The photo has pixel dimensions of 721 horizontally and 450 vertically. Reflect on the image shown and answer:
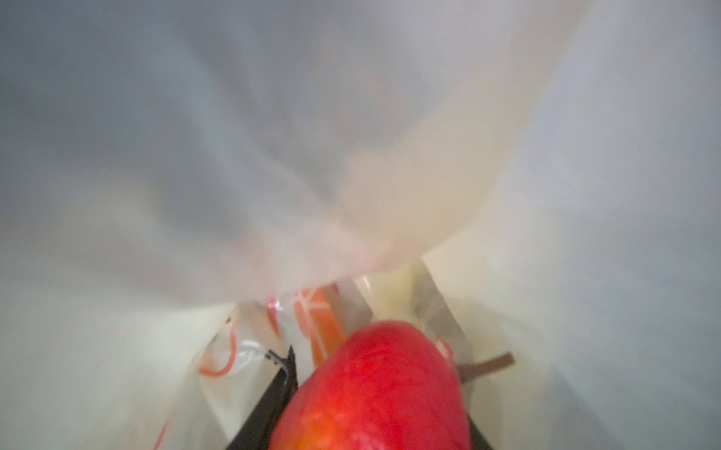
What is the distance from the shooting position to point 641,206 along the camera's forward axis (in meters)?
0.12

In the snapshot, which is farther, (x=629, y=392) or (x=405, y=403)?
(x=629, y=392)

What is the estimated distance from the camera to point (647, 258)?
4.39 inches

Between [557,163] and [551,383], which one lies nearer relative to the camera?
[551,383]

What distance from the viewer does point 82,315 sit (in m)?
0.14

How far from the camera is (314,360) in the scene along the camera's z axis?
10.9 centimetres

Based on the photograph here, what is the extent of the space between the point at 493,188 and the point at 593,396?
3.53 inches

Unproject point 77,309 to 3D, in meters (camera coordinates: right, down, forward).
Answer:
(-0.153, 0.044, 0.139)

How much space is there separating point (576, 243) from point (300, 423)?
0.437ft

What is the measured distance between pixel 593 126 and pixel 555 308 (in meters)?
0.09

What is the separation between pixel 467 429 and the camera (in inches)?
2.42

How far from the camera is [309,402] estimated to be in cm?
6.4

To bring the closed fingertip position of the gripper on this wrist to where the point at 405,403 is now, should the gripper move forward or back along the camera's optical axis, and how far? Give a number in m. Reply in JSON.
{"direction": "back", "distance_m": 0.035}

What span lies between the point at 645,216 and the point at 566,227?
0.113 feet

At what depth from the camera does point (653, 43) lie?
13.8cm

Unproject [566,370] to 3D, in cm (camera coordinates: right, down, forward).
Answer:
(8.8, 5.7, 10.5)

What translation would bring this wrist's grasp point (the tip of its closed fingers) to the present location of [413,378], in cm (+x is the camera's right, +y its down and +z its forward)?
(1.5, -1.3, -2.9)

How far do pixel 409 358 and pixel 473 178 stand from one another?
9.4 centimetres

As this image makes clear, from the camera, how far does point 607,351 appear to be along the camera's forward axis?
4.12 inches

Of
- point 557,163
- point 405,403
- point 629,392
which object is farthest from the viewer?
point 557,163

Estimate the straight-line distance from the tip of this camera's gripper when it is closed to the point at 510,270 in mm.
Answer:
81

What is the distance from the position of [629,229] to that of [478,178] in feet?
0.22

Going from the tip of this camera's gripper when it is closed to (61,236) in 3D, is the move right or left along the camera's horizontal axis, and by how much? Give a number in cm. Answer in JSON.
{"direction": "left", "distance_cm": 18.1}

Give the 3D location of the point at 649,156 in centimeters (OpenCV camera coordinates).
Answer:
(14.4, -3.0, 12.3)

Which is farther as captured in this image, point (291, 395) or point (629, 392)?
point (629, 392)

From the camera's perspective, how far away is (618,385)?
0.333ft

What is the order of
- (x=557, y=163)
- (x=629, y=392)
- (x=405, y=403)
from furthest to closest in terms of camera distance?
(x=557, y=163) → (x=629, y=392) → (x=405, y=403)
